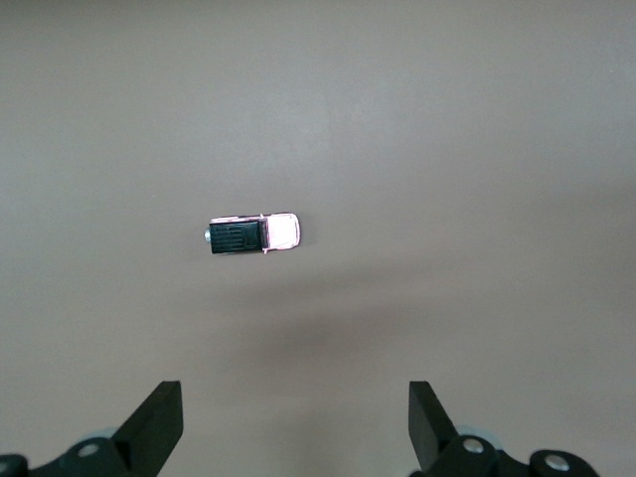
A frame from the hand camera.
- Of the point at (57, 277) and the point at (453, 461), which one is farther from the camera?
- The point at (57, 277).
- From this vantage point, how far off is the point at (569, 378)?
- 24.0 inches.
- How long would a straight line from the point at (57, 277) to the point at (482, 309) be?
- 25.8 inches.
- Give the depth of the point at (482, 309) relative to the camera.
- 23.3 inches.
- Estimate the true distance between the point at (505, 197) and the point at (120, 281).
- 23.3 inches.
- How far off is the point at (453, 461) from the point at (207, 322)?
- 21.4 inches.
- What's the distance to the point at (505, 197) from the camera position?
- 22.3 inches.
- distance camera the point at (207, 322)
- 23.4 inches.
